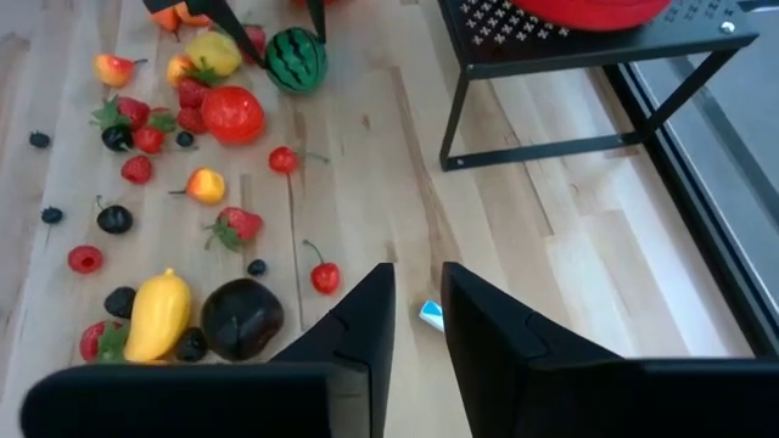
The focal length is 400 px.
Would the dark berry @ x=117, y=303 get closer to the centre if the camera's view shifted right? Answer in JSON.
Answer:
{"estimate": "no"}
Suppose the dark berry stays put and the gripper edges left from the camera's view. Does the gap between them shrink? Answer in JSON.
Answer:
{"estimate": "yes"}
